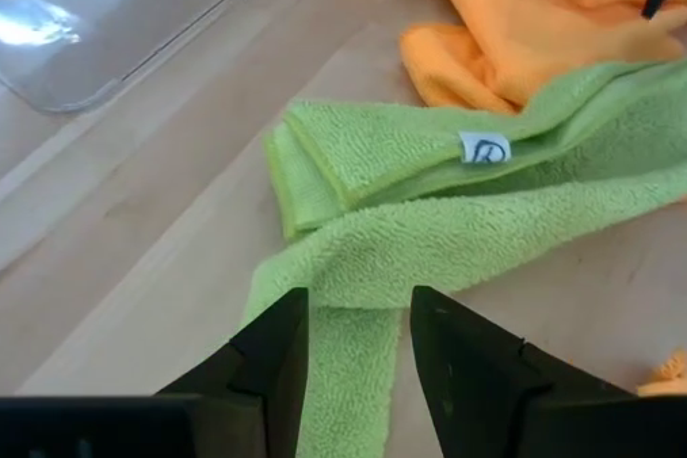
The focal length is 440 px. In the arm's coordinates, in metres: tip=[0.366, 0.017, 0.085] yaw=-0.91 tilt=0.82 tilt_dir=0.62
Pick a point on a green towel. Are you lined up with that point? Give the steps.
Green towel: pixel (660, 144)
Going straight down, the gripper lands at: (332, 376)
Gap right in the image ≈ 0.147 m
Gap up in the image ≈ 0.092 m
Image right, in the arm's axes = (cos(yaw), sin(yaw)) = (cos(-0.91), sin(-0.91)) = (0.614, -0.790)
Image up, in the arm's axes = (-sin(yaw), cos(yaw)) = (0.790, 0.614)
Move = gap right * image right + gap up * image up = 0.147 * (0.614, -0.790) + 0.092 * (0.790, 0.614) = (0.163, -0.060) m
Target = tip + move = (0.366, 0.017) + (0.163, -0.060) = (0.529, -0.043) m
Length of the move = sqrt(0.163^2 + (-0.060)^2) = 0.174 m
Lined up (within 0.02 m)? 0.174 >= 0.02, so no
